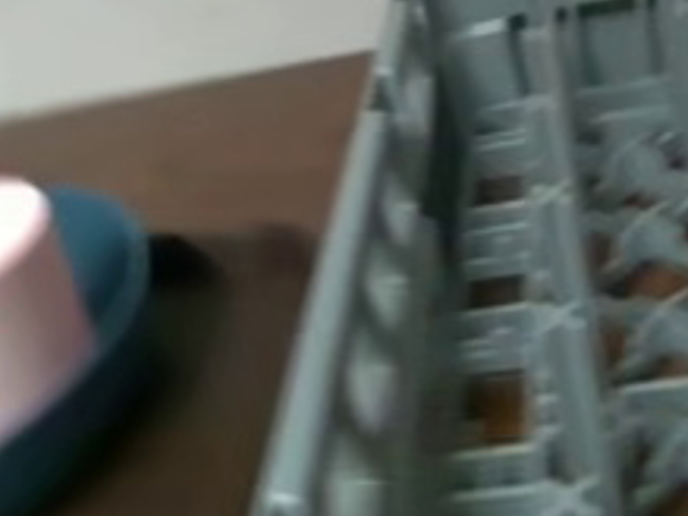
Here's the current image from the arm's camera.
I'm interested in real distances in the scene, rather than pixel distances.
(1) How far is it from the point at (633, 67) over to the point at (240, 281)? Tell me briefly.
Solution: 19.6 centimetres or so.
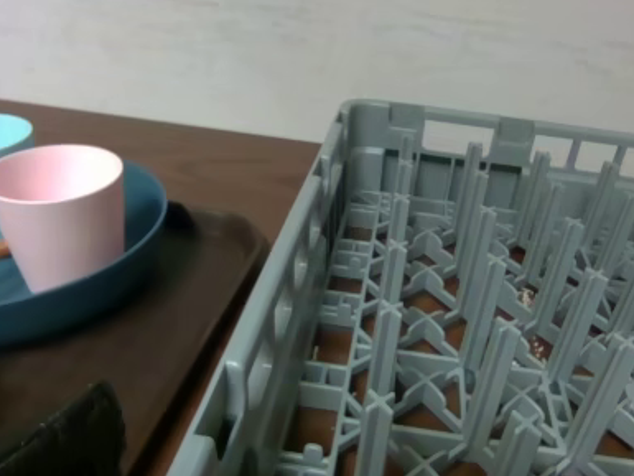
(2) How far is it from the point at (562, 414) over to the point at (290, 317)? Tell me briefly.
Solution: 15.9 centimetres or so.
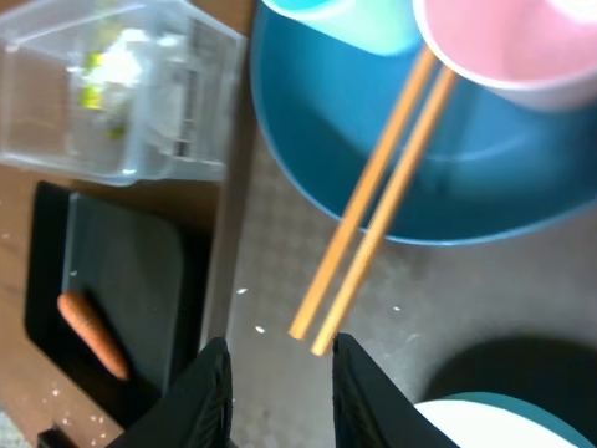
(3) How far is it from the point at (239, 327) over to the point at (479, 289)? Tell me briefly.
Solution: 17.2 centimetres or so.
